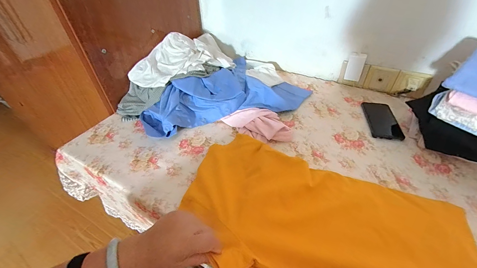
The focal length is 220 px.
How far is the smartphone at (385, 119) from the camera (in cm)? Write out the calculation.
Opposite edges: (361, 103), (404, 138)
Physical size parallel to the image plane ~ 16.3 cm
Size in pixels = sqrt((404 - 361)**2 + (138 - 103)**2) = 55 px
Distance = focal length * physical size / size in pixels = 220 * 16.3 / 55 = 65.2 cm
